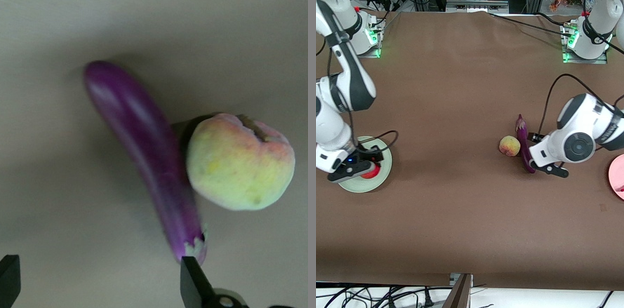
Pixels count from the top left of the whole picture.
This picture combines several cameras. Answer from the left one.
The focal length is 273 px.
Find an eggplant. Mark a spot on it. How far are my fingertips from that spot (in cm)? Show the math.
Where the fingertips would meet: at (101, 261), depth ~ 16.4 cm
Eggplant: at (144, 152), depth ~ 21.4 cm
Ahead = object depth - fingertip depth = 21.4 - 16.4 = 5.0 cm
Right of the fingertips ~ 3.1 cm
Down from the fingertips ~ -6.7 cm
Straight-line distance = sqrt(ahead**2 + right**2 + down**2) = sqrt(5.0**2 + 3.1**2 + (-6.7)**2) = 8.9 cm
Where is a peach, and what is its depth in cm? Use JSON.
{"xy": [240, 163], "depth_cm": 18.9}
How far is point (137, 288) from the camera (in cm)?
33.4
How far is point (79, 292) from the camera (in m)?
0.328
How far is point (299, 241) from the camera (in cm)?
32.1
